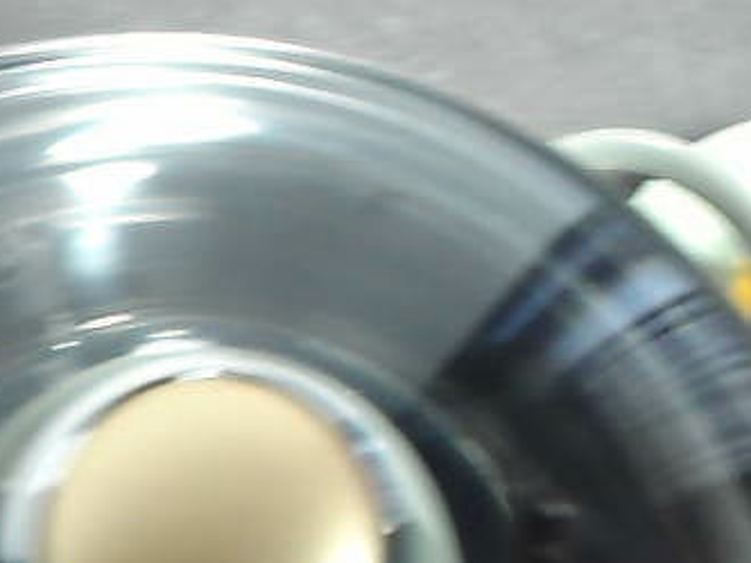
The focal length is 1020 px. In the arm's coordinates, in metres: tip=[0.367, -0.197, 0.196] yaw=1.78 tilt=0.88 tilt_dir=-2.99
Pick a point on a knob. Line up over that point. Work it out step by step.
Knob: pixel (211, 543)
Going straight down, the gripper lands at: (271, 514)
Error right in the picture ~ -0.008 m
Error up in the picture ~ -0.009 m
Picture right, in the arm's axes = (cos(yaw), sin(yaw)) = (cos(1.78), sin(1.78)) = (-0.208, 0.978)
Picture up, in the arm's axes = (-sin(yaw), cos(yaw)) = (-0.978, -0.208)
Move = error right * picture right + error up * picture up = -0.008 * (-0.208, 0.978) + (-0.009) * (-0.978, -0.208) = (0.010, -0.006) m
Goal = tip + move = (0.367, -0.197) + (0.010, -0.006) = (0.377, -0.203) m
Distance to move = sqrt(0.010**2 + (-0.006)**2) = 0.012 m
Lined up already (within 0.02 m)? 0.012 < 0.02, so yes
